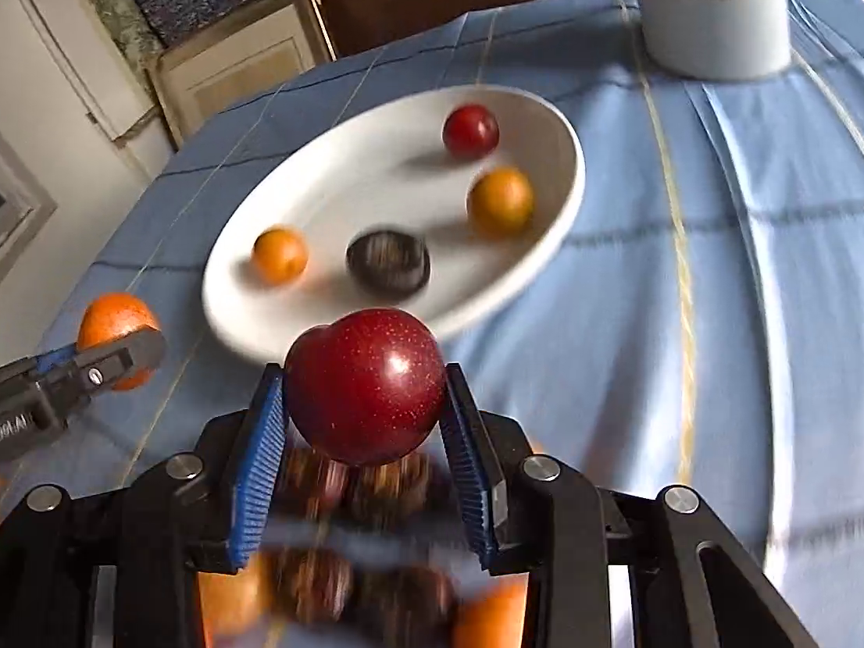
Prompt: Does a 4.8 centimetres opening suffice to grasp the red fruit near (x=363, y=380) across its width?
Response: Yes

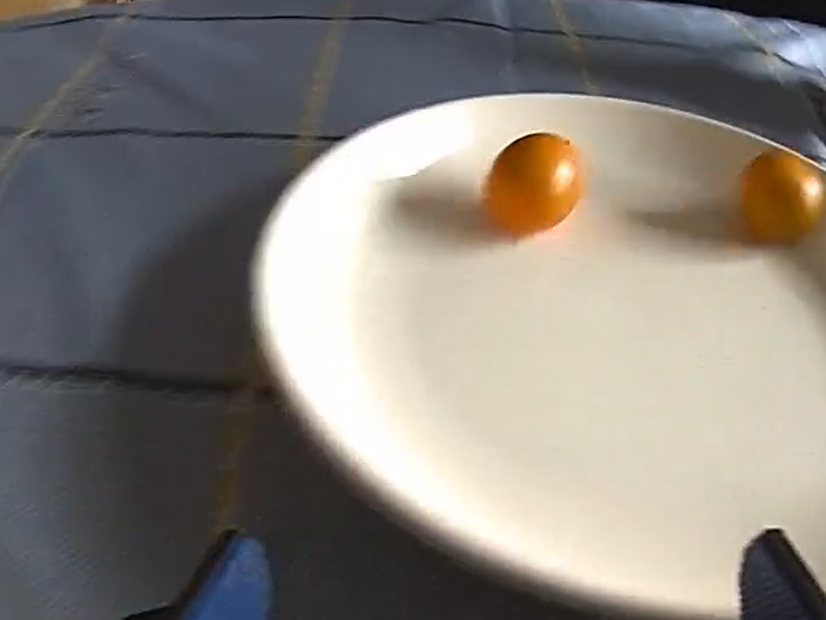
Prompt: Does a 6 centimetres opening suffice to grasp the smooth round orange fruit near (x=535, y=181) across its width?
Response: Yes

